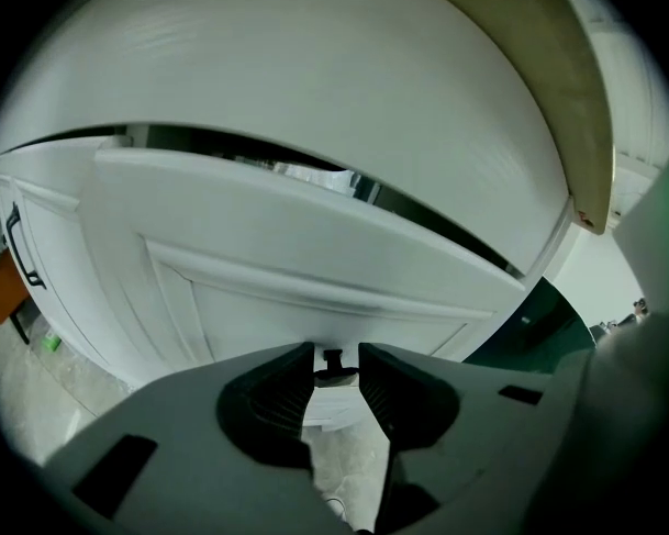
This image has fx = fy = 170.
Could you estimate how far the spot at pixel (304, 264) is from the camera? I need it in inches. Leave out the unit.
2.5

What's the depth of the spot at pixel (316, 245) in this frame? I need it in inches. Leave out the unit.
2.3

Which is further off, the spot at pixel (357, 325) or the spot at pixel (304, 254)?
spot at pixel (357, 325)

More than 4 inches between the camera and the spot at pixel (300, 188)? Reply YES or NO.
NO

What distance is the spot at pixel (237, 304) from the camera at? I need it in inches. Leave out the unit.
2.9

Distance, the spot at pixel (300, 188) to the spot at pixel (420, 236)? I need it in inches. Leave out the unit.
2.0

